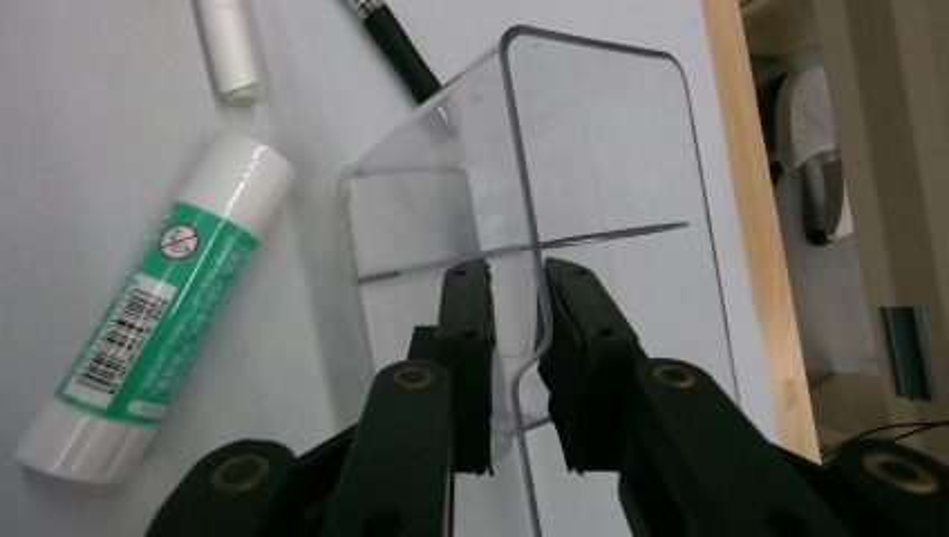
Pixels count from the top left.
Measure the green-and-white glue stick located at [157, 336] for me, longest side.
Around 3.8 inches.
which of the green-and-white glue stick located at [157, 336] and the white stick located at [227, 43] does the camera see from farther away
The white stick.
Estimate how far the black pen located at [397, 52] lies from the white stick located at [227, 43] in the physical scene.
Around 2.4 inches.
